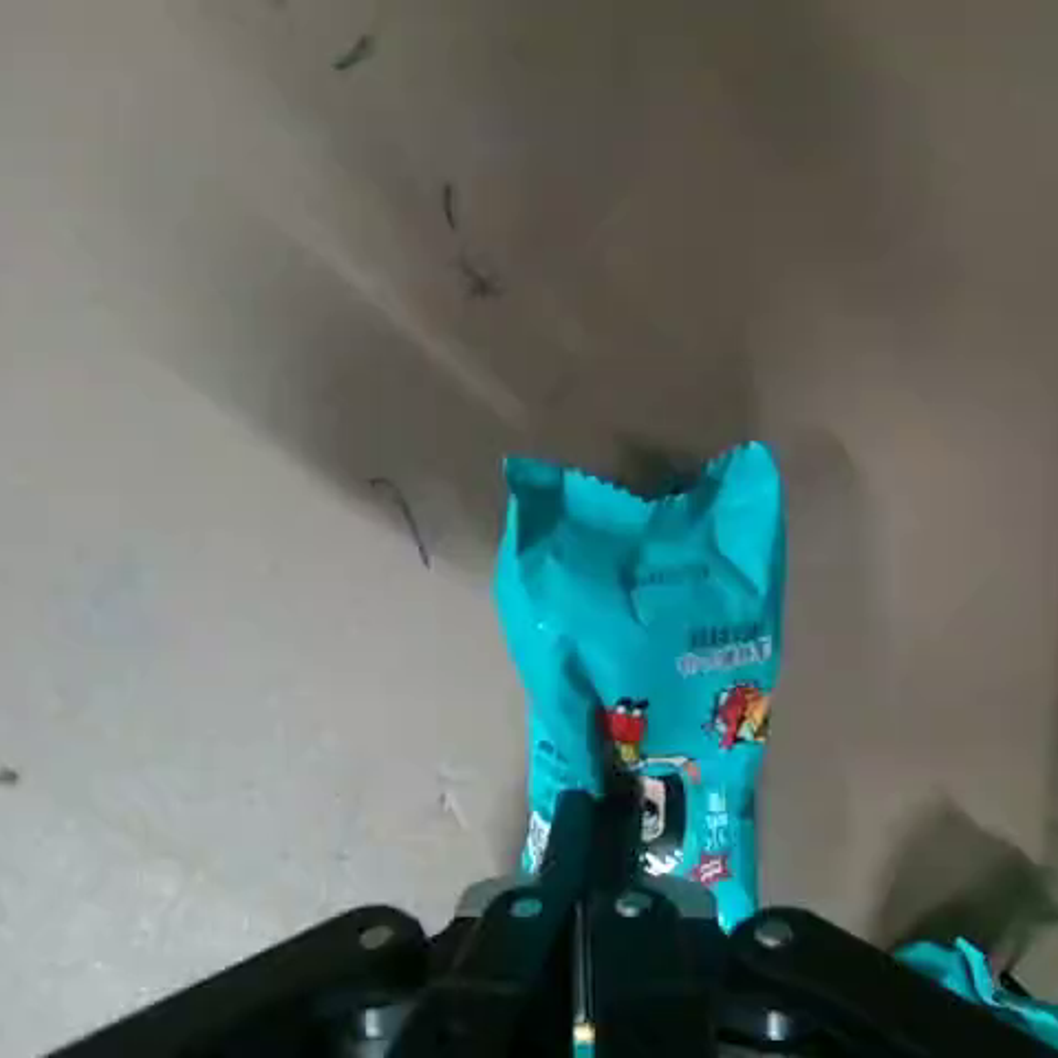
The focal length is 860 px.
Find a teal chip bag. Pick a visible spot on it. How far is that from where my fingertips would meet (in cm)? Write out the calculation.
Where the fingertips would meet: pixel (604, 831), depth ≈ 15.6 cm
Teal chip bag: pixel (635, 605), depth ≈ 14.4 cm
Forward = object depth - fingertip depth = 14.4 - 15.6 = -1.2 cm
Right of the fingertips ≈ 0.6 cm
Down from the fingertips ≈ -4.2 cm
Distance = √(forward² + right² + down²) = √((-1.2)² + 0.6² + (-4.2)²) = 4.4 cm
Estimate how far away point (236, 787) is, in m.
0.169
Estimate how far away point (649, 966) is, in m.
0.093
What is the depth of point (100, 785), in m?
0.161
